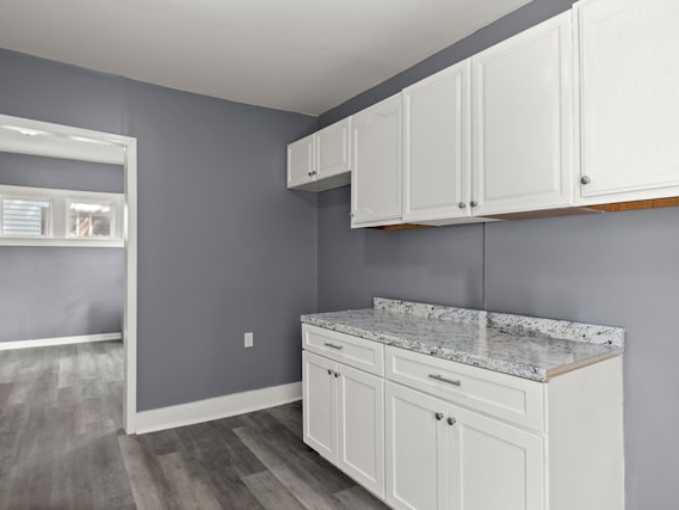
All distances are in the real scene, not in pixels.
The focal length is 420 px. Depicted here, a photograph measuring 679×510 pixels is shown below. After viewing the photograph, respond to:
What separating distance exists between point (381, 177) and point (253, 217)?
53.7 inches

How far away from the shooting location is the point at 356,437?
219 centimetres

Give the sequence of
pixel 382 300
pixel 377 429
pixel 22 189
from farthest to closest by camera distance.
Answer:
pixel 22 189, pixel 382 300, pixel 377 429

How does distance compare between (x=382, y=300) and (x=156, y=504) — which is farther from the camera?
(x=382, y=300)

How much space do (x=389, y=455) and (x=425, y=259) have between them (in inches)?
46.4

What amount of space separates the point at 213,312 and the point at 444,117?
2.22m

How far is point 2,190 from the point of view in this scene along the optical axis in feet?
17.4

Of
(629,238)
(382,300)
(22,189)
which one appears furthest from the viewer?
(22,189)

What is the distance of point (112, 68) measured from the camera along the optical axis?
280 centimetres

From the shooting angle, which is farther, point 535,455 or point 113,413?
point 113,413

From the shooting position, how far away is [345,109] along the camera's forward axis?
3.40 metres

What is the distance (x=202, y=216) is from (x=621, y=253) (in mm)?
2693

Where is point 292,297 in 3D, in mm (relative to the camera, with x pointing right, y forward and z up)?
(-402, 3648, -371)

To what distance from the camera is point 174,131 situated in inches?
123

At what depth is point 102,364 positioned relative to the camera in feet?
15.4

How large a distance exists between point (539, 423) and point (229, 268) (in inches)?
99.6

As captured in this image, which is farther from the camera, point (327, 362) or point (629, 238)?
point (327, 362)

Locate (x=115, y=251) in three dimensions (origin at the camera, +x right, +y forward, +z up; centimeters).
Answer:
(-325, 611, 5)

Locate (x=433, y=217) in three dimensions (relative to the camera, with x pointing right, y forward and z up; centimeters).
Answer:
(49, 218, 19)

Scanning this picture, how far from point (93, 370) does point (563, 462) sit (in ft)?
14.9

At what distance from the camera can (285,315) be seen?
3617mm

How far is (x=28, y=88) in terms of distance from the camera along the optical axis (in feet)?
8.61

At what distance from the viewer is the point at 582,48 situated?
1549 millimetres
